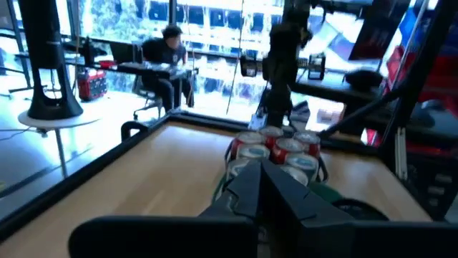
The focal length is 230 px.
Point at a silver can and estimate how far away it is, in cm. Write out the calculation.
Location: (301, 160)
Endpoints: (290, 154), (317, 172)
Span in pixels = sqrt((317 - 290)^2 + (172 - 154)^2) = 32 px
Actual span: about 5.2 cm
Distance = focal length * actual span / span in pixels = 230 * 5.2 / 32 = 37.4 cm
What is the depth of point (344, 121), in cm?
75.5
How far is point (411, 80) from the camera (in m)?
0.682
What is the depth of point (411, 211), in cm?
49.1
